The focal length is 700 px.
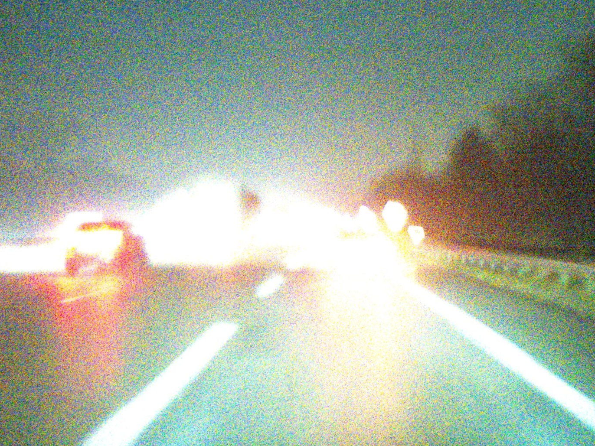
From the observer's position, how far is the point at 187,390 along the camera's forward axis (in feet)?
22.5

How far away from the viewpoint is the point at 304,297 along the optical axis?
620 inches

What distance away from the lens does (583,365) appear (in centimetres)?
776

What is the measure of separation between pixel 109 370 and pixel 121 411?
1.77m

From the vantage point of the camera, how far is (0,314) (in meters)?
12.1

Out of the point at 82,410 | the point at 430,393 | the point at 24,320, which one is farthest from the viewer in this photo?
the point at 24,320

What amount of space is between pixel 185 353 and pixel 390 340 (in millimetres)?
2878

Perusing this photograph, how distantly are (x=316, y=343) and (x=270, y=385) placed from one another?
2.44 metres

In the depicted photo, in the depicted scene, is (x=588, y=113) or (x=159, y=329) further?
(x=588, y=113)

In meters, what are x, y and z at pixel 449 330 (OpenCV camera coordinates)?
(2.33, 1.57, 10.59)

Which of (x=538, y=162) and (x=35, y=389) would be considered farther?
(x=538, y=162)

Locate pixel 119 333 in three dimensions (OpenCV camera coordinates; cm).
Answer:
(-254, 152, 1026)

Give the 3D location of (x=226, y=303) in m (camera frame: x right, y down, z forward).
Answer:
(-1.41, 1.53, 14.07)

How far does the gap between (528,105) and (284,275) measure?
21.1m

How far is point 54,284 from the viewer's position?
18.9m

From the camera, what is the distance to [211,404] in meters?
6.24

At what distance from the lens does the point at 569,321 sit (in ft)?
37.5

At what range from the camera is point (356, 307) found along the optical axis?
13.5 meters

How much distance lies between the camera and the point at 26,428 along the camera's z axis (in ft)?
18.0

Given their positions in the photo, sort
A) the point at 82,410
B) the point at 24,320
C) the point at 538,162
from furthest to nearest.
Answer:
1. the point at 538,162
2. the point at 24,320
3. the point at 82,410

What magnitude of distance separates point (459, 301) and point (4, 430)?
10920mm

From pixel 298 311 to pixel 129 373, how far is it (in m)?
5.99

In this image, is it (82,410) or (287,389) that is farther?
(287,389)
